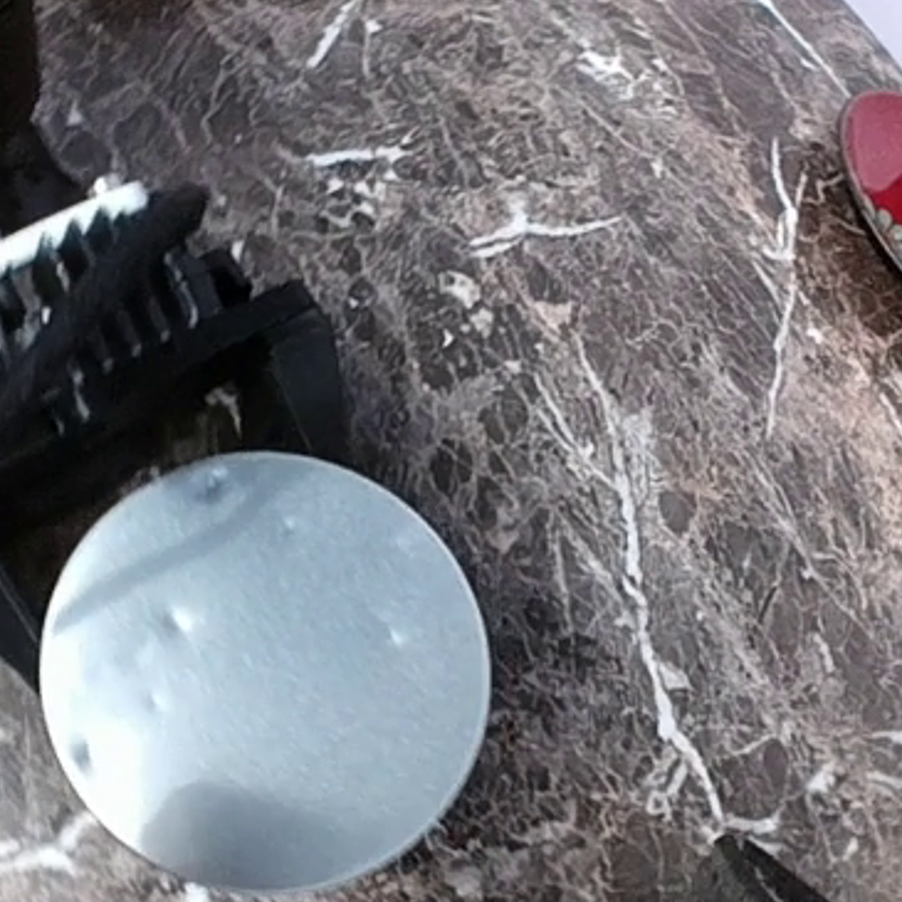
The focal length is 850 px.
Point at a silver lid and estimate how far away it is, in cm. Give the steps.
Pixel: (268, 653)
Opposite edges: (40, 673), (488, 673)
Apparent span = 488 - 40 = 448 px
Actual span ≈ 8.4 cm
Distance from the camera = focal length × actual span / apparent span = 850 × 8.4 / 448 = 15.9 cm
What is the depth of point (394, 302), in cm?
29.6
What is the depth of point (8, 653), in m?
0.186
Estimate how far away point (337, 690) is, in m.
0.152
